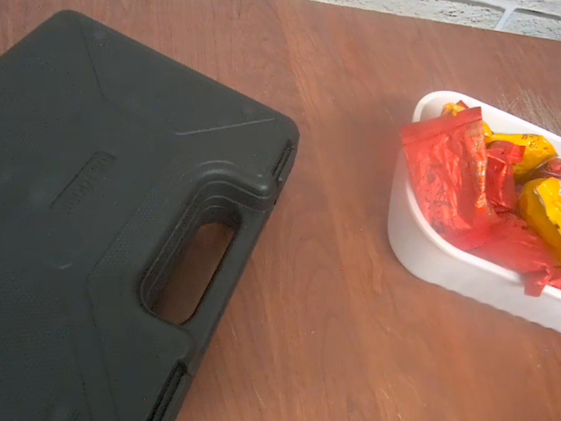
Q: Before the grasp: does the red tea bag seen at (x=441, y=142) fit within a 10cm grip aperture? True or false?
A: True.
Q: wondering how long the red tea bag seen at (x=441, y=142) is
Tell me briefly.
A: From one end to the other, the red tea bag seen at (x=441, y=142) is roughly 9.0cm.
